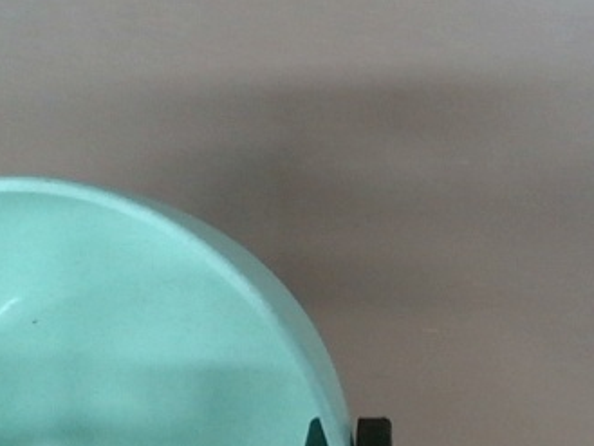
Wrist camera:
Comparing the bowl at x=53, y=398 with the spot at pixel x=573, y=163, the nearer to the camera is the bowl at x=53, y=398.
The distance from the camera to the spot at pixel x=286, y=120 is 0.353 meters.
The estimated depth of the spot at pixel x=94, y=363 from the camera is 0.200 meters.
